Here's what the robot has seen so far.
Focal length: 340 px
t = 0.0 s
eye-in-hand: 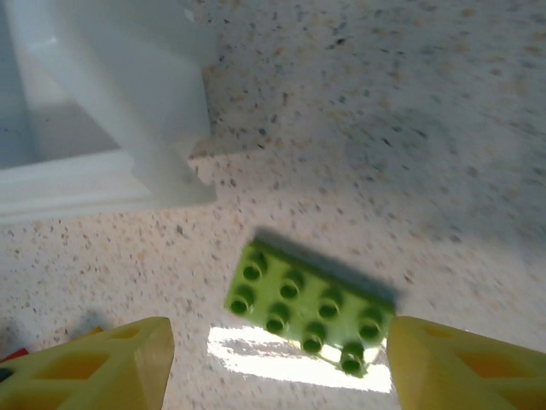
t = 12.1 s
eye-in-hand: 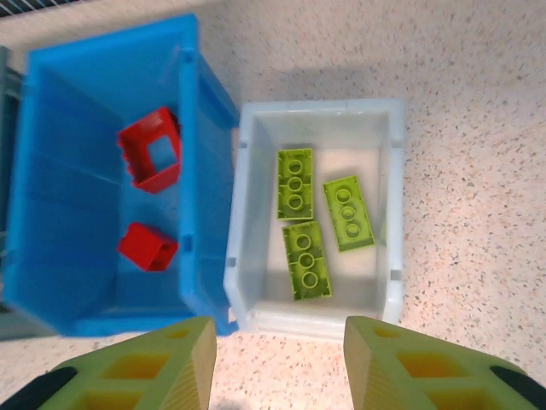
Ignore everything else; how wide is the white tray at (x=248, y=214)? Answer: 4.7 inches
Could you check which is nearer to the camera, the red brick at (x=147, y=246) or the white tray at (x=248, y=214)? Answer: the white tray
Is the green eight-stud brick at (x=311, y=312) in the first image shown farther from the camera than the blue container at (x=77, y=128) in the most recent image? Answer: no
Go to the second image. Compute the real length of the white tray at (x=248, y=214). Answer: 7.0 inches
